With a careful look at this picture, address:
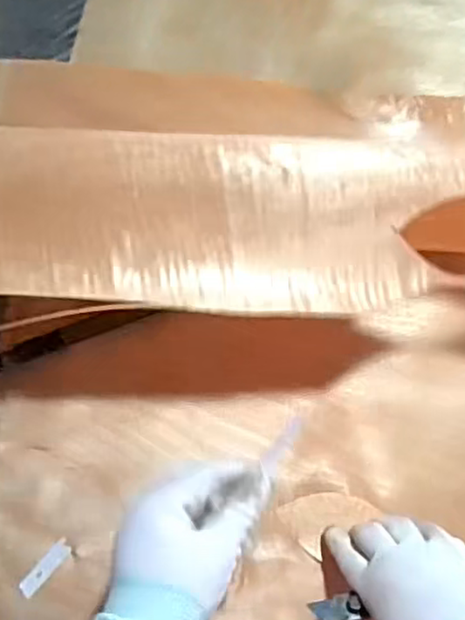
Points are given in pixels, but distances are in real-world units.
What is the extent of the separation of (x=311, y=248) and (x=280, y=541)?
0.231m

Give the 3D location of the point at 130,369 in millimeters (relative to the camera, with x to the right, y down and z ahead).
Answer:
(-88, 54, 581)

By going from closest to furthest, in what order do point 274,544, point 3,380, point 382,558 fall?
point 382,558
point 274,544
point 3,380

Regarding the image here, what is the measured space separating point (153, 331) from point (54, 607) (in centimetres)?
24.6

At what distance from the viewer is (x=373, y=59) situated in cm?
66.6

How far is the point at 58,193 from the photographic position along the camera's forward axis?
472mm

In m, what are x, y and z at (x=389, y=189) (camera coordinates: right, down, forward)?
(0.109, -0.081, 0.465)

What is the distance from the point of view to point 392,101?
64.7 cm

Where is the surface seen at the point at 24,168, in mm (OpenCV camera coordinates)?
(-137, -90, 473)

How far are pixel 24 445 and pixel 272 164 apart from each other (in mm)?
304

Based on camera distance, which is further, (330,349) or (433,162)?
(330,349)

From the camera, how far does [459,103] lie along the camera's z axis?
0.628 m

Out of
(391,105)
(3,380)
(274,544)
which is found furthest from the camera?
(391,105)

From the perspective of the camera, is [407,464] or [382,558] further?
[407,464]

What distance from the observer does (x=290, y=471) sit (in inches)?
20.45

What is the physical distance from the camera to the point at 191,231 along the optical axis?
0.471 meters

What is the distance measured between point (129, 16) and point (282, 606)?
576 millimetres

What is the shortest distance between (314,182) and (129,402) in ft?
0.780

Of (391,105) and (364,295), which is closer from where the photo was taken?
(364,295)

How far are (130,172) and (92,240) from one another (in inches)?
2.06

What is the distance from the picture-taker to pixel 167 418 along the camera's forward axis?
55.2cm

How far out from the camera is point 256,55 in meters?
0.684

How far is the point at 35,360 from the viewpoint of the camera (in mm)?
563
